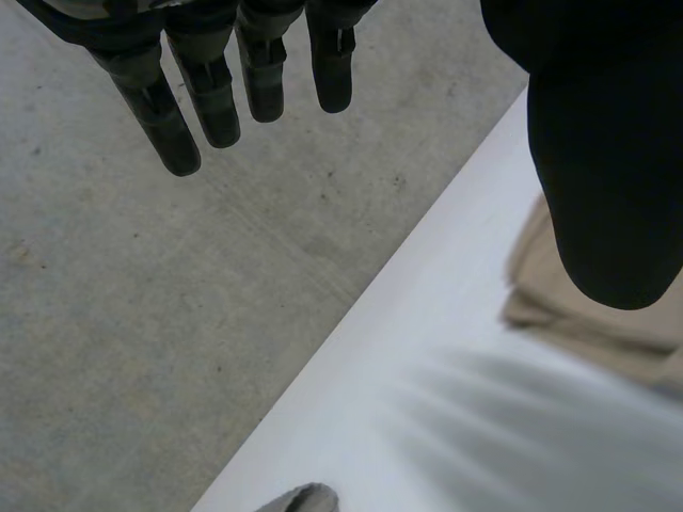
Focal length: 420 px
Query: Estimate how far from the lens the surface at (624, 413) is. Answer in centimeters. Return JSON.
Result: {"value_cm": 18.6}
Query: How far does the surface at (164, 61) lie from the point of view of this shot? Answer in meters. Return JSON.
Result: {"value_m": 0.629}
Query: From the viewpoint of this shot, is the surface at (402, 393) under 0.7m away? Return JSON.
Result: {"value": true}
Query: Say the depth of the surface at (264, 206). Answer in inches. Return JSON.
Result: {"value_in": 25.9}
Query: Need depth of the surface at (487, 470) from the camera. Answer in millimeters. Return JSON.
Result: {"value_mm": 224}
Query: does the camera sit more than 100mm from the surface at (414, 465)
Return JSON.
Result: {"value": true}
